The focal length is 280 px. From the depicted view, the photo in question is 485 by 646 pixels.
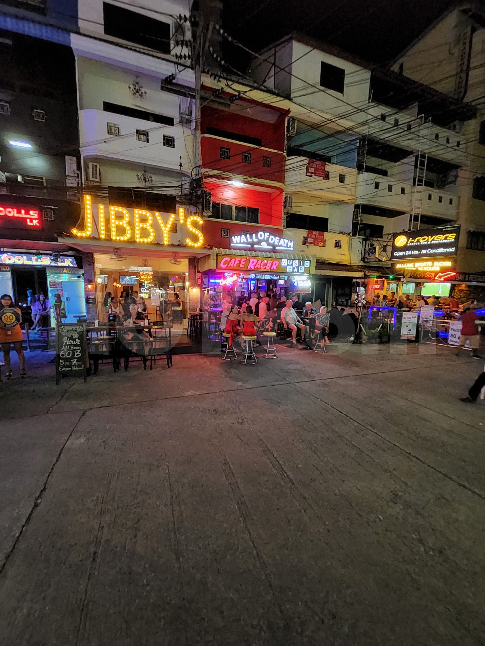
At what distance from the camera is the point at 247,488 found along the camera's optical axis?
321 cm

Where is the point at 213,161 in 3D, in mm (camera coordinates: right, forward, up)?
(-1562, 15000, 8773)

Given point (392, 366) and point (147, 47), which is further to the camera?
point (147, 47)

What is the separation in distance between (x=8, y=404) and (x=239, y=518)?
17.4 feet

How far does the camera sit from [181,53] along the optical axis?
1341 cm

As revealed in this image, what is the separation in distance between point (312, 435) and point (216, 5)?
2144cm

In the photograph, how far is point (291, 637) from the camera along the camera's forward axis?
181 centimetres

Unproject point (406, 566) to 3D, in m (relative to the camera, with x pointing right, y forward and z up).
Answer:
(1.36, 2.30, -2.03)

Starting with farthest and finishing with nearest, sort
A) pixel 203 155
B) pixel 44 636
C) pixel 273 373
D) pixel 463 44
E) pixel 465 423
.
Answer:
1. pixel 463 44
2. pixel 203 155
3. pixel 273 373
4. pixel 465 423
5. pixel 44 636

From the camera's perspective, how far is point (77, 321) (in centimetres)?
778

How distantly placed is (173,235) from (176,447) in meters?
9.68

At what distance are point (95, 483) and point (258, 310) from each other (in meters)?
10.3

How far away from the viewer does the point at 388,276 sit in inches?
759

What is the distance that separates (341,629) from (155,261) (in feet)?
51.0

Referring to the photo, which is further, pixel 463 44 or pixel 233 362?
pixel 463 44

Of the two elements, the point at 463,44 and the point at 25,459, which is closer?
the point at 25,459

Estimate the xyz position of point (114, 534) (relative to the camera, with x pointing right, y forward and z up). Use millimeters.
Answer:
(-1187, 2568, -1967)

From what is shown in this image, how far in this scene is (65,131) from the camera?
12734mm

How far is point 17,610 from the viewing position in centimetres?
194

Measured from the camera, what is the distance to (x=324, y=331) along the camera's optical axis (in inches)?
420

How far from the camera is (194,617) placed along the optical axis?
6.26ft

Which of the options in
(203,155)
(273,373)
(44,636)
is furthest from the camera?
(203,155)

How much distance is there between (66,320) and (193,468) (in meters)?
13.1
